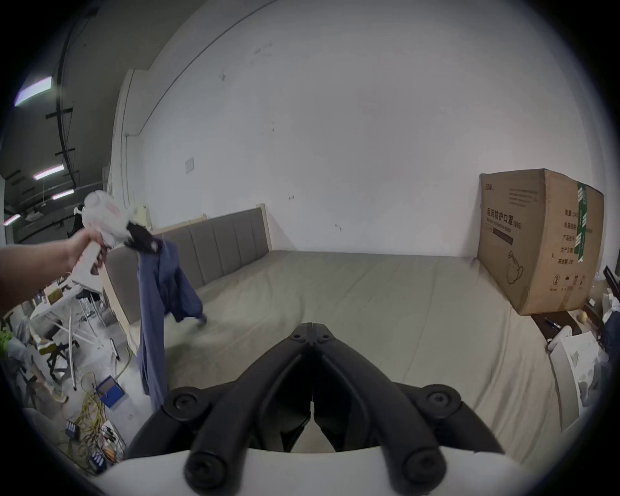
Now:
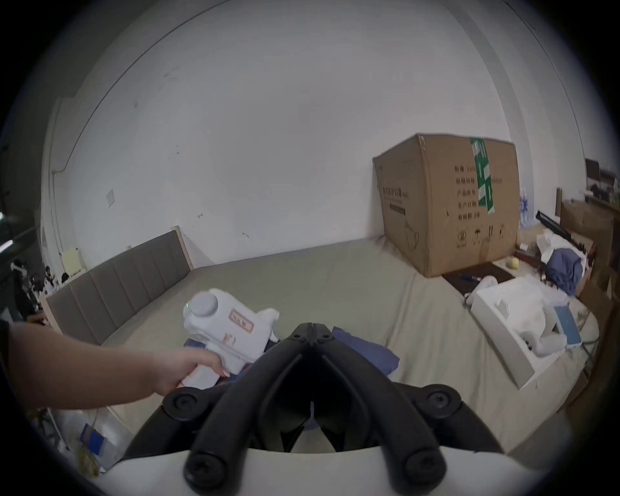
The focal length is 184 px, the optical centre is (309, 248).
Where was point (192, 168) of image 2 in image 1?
[288, 148]
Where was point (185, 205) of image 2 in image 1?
[275, 184]
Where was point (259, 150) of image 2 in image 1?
[366, 142]
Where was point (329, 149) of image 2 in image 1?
[440, 156]
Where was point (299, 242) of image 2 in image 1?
[392, 246]
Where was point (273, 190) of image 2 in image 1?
[376, 187]
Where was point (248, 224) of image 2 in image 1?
[342, 216]
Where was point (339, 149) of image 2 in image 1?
[450, 158]
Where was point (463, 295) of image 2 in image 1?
[546, 340]
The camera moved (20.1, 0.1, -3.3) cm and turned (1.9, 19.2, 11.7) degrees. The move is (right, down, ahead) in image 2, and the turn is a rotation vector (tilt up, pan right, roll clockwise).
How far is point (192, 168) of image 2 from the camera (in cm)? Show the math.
In image 1: (288, 148)
Lens distortion: too large to triangulate
Depth by eye ≈ 110.6 cm
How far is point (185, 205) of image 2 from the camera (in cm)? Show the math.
In image 1: (275, 184)
Lens distortion: too large to triangulate
Depth by eye ≈ 120.3 cm
